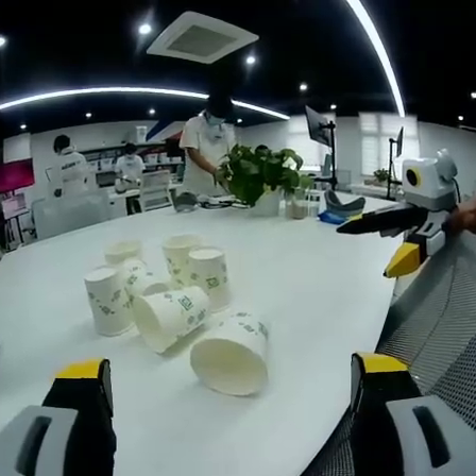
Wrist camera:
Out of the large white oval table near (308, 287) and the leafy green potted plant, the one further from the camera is the leafy green potted plant.
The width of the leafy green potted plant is 11.5 in.
